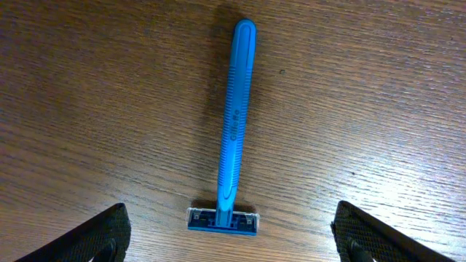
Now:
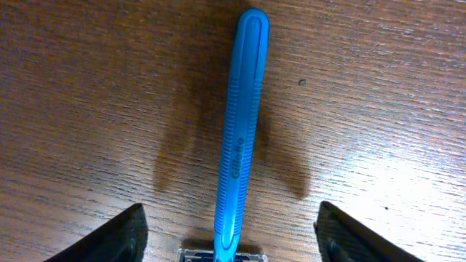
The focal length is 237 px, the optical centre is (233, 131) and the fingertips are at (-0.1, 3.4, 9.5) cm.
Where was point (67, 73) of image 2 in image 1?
[112, 65]
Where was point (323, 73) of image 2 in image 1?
[297, 65]
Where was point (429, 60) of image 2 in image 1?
[374, 56]
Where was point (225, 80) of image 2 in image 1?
[226, 70]
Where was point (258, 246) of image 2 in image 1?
[252, 206]
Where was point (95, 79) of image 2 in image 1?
[132, 69]
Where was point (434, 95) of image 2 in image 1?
[380, 82]
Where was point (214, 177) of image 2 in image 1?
[217, 146]
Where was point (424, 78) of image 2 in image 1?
[371, 69]
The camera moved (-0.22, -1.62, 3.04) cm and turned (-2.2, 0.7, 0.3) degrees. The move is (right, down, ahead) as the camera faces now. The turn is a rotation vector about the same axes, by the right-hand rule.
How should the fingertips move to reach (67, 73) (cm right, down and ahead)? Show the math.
Match in image 1: (112, 65)
Lens distortion: small
With the camera's turn undone = (112, 65) rotated by (2.2, -0.7, -0.3) degrees = (107, 55)
Shift in x = 107 - 67 = 40 px
Pixels from centre = 107 - 233 = -126 px
Depth = (focal length * move right - pixels from centre * move ahead) / shift = (237 * (-0.22) - (-126) * 3.04) / 40 = (-52.14 - (-383.04)) / 40 = 330.9 / 40 = 8.3 cm
Right of the camera = (x - centre x) * depth / focal length = (67 - 233) * 8.3 / 237 = -5.8 cm
Down from the camera = (y - centre y) * depth / focal length = (73 - 131) * 8.3 / 237 = -2.0 cm
Offset = (right, down, depth) - fingertips = (-5.8, -2.0, 8.3) - (-0.1, 3.4, 9.5) = (-5.7, -5.4, -1.2) cm
Between the fingers? no
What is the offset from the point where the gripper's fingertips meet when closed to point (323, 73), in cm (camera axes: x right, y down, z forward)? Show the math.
Match in image 1: (297, 65)
Lens distortion: small
With the camera's turn undone = (297, 65) rotated by (2.2, -0.7, -0.3) degrees = (294, 55)
Shift in x = 294 - 323 = -29 px
Pixels from centre = 294 - 233 = 61 px
Depth = (focal length * move right - pixels from centre * move ahead) / shift = (237 * (-0.22) - 61 * 3.04) / (-29) = (-52.14 - 185.44) / (-29) = -237.58 / (-29) = 8.2 cm
Right of the camera = (x - centre x) * depth / focal length = (323 - 233) * 8.2 / 237 = 3.1 cm
Down from the camera = (y - centre y) * depth / focal length = (73 - 131) * 8.2 / 237 = -2.0 cm
Offset = (right, down, depth) - fingertips = (3.1, -2.0, 8.2) - (-0.1, 3.4, 9.5) = (3.2, -5.4, -1.3) cm
Between the fingers? no
